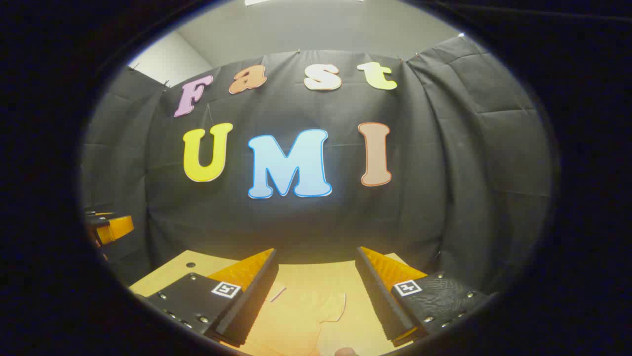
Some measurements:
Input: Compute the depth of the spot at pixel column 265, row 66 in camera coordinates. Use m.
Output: 0.714 metres
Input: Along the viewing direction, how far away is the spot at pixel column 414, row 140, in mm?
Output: 651 millimetres
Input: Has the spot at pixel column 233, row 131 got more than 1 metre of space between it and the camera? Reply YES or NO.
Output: NO
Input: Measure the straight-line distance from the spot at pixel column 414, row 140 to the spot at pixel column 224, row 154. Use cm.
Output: 90.8 centimetres
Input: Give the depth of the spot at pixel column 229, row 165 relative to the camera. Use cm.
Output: 62.6 centimetres
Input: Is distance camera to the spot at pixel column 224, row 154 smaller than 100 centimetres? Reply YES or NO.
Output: YES
